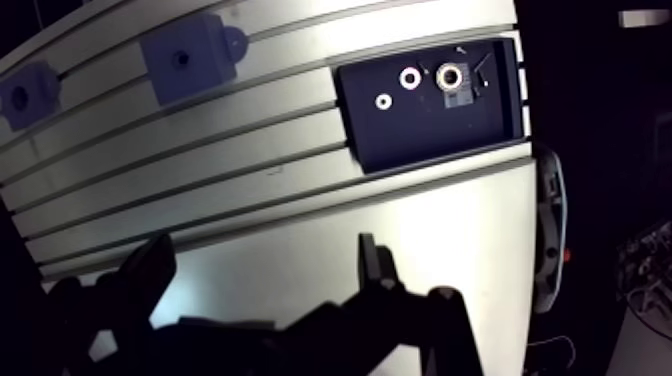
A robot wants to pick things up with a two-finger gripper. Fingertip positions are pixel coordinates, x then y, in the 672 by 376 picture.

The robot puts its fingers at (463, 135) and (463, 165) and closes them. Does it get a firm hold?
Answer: Yes

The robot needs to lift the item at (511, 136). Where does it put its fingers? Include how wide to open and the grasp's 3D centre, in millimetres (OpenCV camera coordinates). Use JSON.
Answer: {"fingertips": [[476, 125], [496, 163]], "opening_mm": 59, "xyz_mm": [193, -67, 448]}

